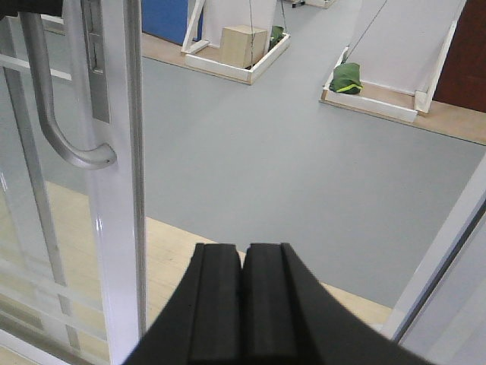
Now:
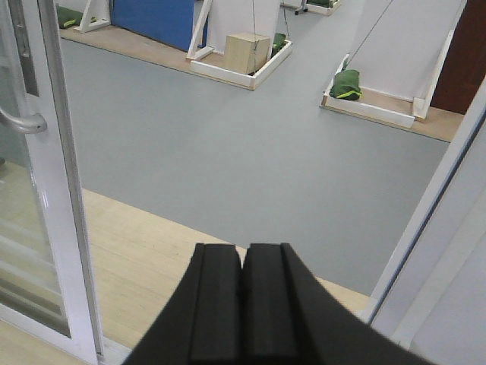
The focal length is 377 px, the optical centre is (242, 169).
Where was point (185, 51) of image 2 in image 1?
[180, 44]
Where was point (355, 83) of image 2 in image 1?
[355, 76]
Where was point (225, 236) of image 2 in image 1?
[222, 239]
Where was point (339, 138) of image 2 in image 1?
[340, 134]
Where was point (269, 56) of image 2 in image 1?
[267, 49]
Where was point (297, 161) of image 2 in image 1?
[297, 158]
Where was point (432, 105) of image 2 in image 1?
[435, 99]
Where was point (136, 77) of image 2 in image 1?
hidden
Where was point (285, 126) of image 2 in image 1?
[284, 122]
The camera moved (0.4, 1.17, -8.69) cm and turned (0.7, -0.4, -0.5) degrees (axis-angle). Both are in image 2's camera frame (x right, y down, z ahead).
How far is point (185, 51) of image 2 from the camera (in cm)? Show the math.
Match in image 1: (180, 44)
Lens distortion: small
With the camera's turn undone = (180, 44) rotated by (-0.7, 0.4, 0.5) degrees = (184, 49)
Parallax in y = 49 - 51 = -2 px, too small to triangulate
Depth by eye ≈ 328.4 cm
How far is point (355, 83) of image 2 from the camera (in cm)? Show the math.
Match in image 1: (355, 76)
Lens distortion: small
With the camera's turn undone = (355, 76) rotated by (-0.7, 0.4, 0.5) degrees = (358, 82)
Parallax in x = 358 - 355 = 3 px, too small to triangulate
Depth by eye ≈ 273.6 cm
